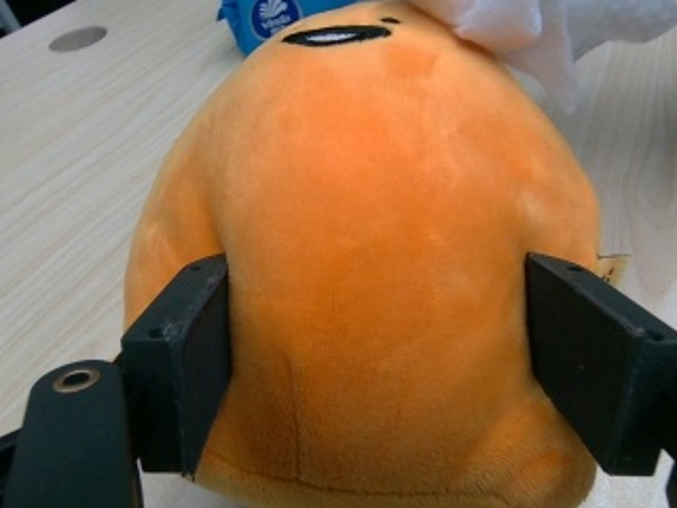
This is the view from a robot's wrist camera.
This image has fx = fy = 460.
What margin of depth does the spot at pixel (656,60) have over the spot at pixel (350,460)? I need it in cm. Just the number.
20.0
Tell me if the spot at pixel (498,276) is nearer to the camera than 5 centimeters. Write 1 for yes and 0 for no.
0
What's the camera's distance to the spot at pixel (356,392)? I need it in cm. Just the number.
7.4
